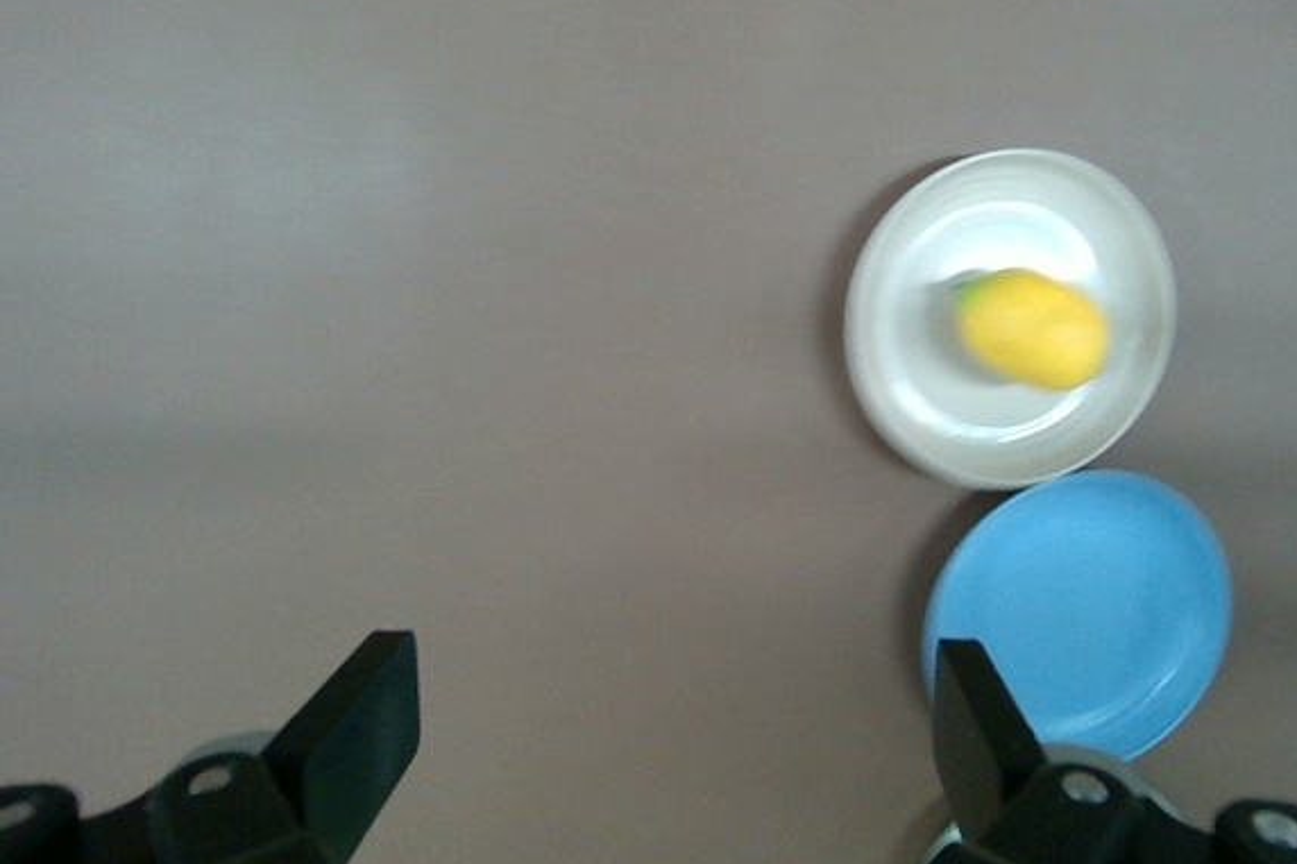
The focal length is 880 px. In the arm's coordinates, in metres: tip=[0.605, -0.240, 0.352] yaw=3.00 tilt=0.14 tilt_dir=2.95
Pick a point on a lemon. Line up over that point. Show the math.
Lemon: pixel (1030, 327)
Where the gripper would land: (633, 400)
Gap right in the image ≈ 0.211 m
Gap up in the image ≈ 0.040 m
Image right, in the arm's axes = (cos(yaw), sin(yaw)) = (cos(3.00), sin(3.00)) = (-0.990, 0.141)
Image up, in the arm's axes = (-sin(yaw), cos(yaw)) = (-0.141, -0.990)
Move = gap right × image right + gap up × image up = 0.211 × (-0.990, 0.141) + 0.040 × (-0.141, -0.990) = (-0.215, -0.010) m
New position = tip + move = (0.605, -0.240) + (-0.215, -0.010) = (0.390, -0.250) m
Distance to move = √((-0.215)² + (-0.010)²) = 0.215 m
Lined up to begin with (within 0.02 m)? 0.215 ≥ 0.02, so no
